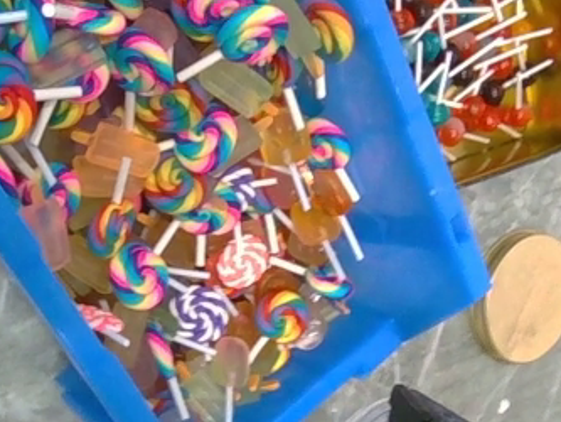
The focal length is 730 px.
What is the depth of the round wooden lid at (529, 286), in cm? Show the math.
Actual span ≈ 8.1 cm
Endpoints: (508, 359), (544, 235)
Span in pixels = sqrt((544 - 508)^2 + (359 - 235)^2) = 129 px
Depth = focal length * actual span / span in pixels = 730 * 8.1 / 129 = 45.8 cm
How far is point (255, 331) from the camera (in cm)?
33.7
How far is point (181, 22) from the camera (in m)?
0.25
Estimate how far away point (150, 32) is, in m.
0.24
